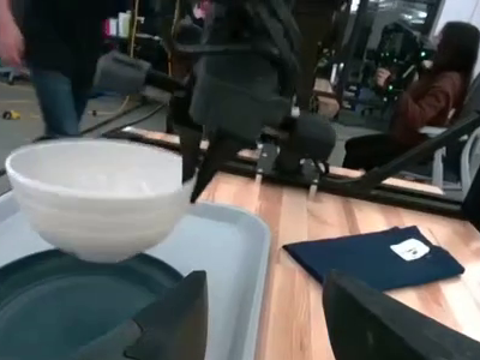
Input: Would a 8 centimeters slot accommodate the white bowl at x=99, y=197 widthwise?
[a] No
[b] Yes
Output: a
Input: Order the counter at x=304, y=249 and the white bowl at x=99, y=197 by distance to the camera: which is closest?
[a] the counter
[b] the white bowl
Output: b
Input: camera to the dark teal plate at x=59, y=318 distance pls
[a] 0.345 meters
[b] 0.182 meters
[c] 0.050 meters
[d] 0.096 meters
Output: a
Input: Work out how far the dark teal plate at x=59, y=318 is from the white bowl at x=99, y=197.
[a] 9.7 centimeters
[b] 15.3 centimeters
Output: b
